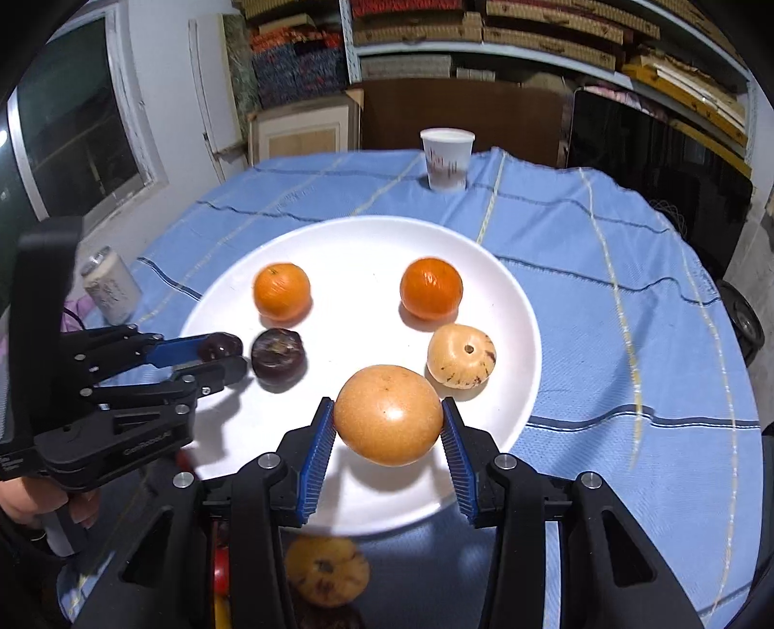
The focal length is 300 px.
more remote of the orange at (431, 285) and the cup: The cup
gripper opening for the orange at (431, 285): 4.3 cm
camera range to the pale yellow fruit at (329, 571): 9.7 cm
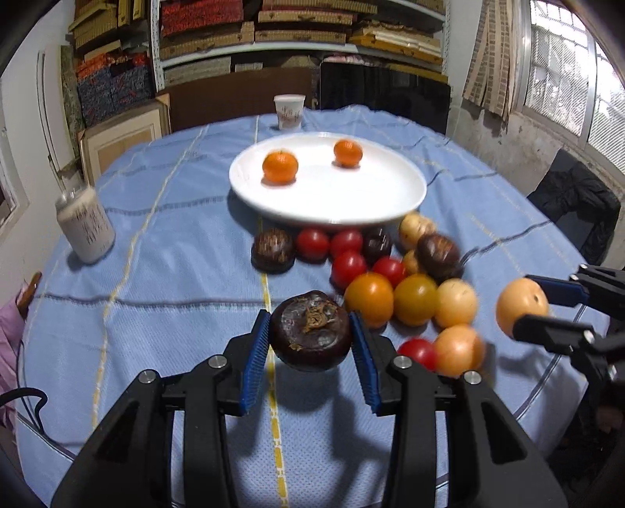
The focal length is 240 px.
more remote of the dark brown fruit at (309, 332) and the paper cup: The paper cup
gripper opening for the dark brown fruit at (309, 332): 3.7 cm
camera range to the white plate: 31.7 cm
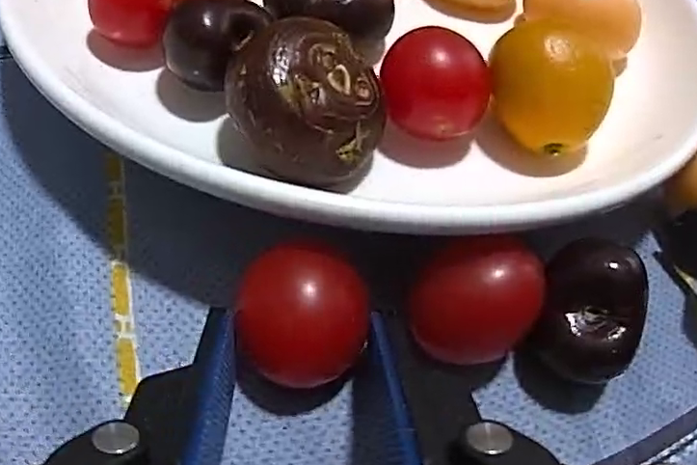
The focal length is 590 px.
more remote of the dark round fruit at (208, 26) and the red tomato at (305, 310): The dark round fruit
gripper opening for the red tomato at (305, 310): 2.7 cm
